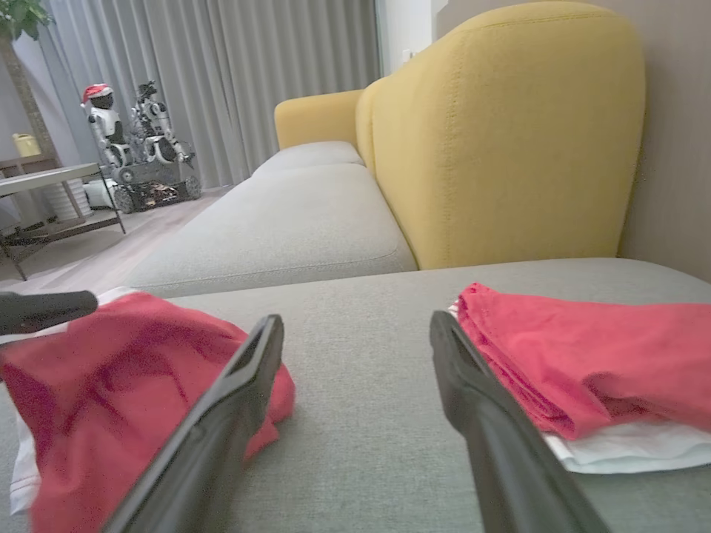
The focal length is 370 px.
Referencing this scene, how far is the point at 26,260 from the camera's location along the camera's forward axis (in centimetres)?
208.3

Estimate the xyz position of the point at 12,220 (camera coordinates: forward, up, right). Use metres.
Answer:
(2.389, 0.315, -2.296)

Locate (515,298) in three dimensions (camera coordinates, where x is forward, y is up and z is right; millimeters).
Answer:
(293, -26, 129)

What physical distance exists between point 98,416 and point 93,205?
3.834 meters

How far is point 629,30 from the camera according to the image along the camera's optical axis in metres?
0.488

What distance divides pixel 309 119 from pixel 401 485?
287.6cm

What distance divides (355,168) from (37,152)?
2539 mm

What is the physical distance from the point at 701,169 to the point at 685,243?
9.7 cm

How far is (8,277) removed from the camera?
183.9 cm

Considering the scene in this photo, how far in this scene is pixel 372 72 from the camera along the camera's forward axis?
3.469m

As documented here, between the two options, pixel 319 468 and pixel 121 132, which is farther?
pixel 121 132

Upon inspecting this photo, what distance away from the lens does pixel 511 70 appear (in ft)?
1.602

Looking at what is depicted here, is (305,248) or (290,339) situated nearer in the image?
(290,339)

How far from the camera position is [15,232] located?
240.9 cm

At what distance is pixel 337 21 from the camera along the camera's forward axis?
130.60 inches

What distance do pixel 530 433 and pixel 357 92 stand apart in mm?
2944

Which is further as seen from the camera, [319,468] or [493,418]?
[319,468]

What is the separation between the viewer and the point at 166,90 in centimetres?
338.4

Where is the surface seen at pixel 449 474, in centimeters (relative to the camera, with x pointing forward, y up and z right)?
(19.8, -11.8, 5.4)

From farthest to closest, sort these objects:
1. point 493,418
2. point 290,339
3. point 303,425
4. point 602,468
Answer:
point 290,339
point 303,425
point 602,468
point 493,418

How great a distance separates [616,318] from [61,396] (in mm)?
336

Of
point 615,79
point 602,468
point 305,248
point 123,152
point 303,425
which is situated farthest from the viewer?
point 123,152

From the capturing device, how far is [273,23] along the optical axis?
129.56 inches
